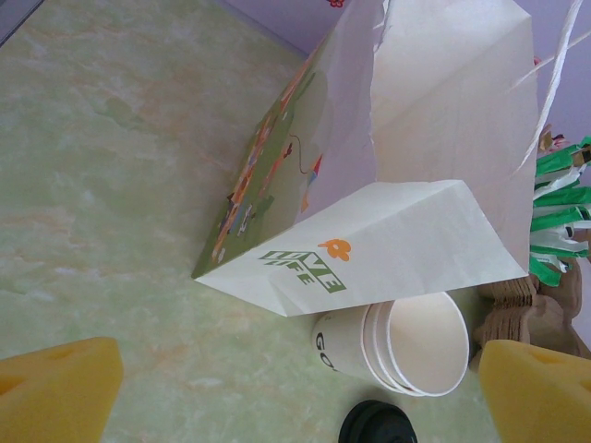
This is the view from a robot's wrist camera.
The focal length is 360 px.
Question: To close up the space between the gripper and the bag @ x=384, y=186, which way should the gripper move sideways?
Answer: right

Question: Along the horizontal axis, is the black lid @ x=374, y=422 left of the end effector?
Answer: No.

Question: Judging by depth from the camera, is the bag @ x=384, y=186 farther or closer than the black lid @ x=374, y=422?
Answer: closer

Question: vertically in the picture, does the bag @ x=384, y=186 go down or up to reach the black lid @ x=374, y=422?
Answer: down

